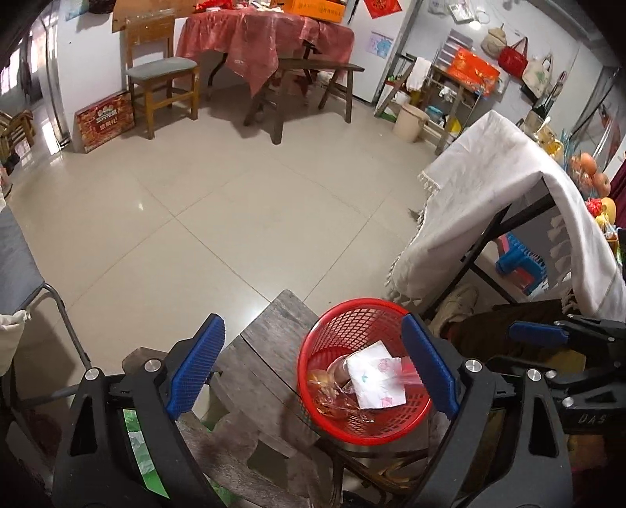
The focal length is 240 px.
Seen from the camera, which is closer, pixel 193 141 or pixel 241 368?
pixel 241 368

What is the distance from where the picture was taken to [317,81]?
170.8 centimetres

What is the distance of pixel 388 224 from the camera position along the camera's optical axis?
1.10m

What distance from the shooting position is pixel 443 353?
73 mm

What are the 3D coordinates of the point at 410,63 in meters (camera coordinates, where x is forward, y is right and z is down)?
(1.685, 0.952, -1.847)

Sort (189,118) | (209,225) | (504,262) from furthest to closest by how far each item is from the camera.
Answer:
(189,118) → (504,262) → (209,225)

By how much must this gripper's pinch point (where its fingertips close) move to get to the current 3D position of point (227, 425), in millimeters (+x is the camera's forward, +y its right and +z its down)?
(84, -100, 169)

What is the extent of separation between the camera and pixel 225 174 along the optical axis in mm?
1037

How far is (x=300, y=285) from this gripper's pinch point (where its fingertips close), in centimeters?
68.3

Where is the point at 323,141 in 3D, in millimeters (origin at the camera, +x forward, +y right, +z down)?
(1425, 62, -700)

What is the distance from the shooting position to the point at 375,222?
1.08 meters

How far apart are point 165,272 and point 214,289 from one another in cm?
19.0

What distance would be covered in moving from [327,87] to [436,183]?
1.31 metres

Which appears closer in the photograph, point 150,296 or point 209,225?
point 150,296

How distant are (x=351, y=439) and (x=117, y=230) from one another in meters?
1.02

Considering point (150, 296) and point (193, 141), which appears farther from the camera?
point (193, 141)

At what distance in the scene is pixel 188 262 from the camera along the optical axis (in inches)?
29.40

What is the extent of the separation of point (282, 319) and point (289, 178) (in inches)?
32.29

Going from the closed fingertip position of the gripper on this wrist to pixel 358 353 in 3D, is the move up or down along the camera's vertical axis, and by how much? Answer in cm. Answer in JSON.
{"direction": "down", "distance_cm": 12.6}

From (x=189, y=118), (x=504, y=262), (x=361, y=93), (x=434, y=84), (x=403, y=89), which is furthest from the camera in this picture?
(x=361, y=93)

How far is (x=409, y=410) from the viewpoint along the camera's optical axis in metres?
0.28

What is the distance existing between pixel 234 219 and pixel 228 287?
0.29 meters

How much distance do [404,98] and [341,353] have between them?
2257 mm

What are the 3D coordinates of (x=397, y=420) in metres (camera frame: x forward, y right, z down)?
(0.267, 0.120, 0.242)

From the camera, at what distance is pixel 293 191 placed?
1.07 metres

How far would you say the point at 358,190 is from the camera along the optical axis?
120.1cm

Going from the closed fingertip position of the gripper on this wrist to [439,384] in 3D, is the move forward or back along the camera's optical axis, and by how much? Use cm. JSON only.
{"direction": "back", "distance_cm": 6.6}
